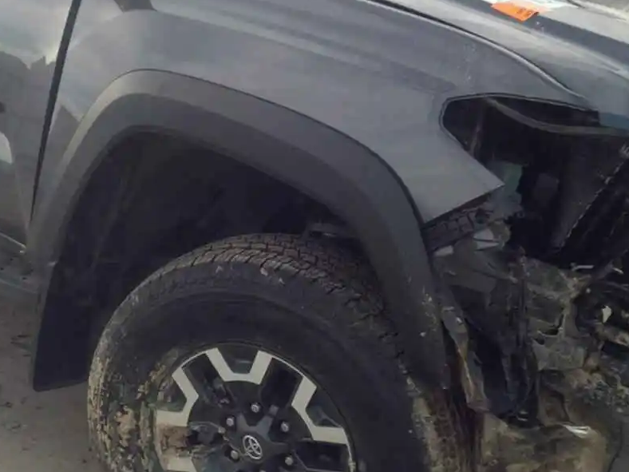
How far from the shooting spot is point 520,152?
2.41 metres

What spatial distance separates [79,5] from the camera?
2.66m

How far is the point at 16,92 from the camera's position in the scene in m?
2.77

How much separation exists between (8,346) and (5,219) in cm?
115

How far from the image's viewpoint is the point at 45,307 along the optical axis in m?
2.73

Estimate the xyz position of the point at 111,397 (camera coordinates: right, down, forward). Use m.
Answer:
(-0.49, 0.39, 2.59)

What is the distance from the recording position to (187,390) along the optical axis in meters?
2.51

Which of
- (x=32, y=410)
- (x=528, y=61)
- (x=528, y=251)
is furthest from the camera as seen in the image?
(x=32, y=410)

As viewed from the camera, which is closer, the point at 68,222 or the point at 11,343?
the point at 68,222

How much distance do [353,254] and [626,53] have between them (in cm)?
71

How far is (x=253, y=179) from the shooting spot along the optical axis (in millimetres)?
2671

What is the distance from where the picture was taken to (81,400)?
11.8 feet

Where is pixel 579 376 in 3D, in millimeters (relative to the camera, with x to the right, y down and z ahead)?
(571, 305, 2439)

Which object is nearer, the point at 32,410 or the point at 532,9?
the point at 532,9

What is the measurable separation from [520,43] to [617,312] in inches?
30.3

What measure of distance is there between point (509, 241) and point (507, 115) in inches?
13.8

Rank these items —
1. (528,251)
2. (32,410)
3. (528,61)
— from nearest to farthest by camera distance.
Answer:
(528,61) → (528,251) → (32,410)

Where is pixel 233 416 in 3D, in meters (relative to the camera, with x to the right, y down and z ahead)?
(-0.19, 0.41, 2.47)

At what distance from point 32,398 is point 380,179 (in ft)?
6.34

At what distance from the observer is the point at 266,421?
2443mm

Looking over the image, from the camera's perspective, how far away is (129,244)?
110 inches

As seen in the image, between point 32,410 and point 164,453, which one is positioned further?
point 32,410

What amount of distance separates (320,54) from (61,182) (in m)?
0.77
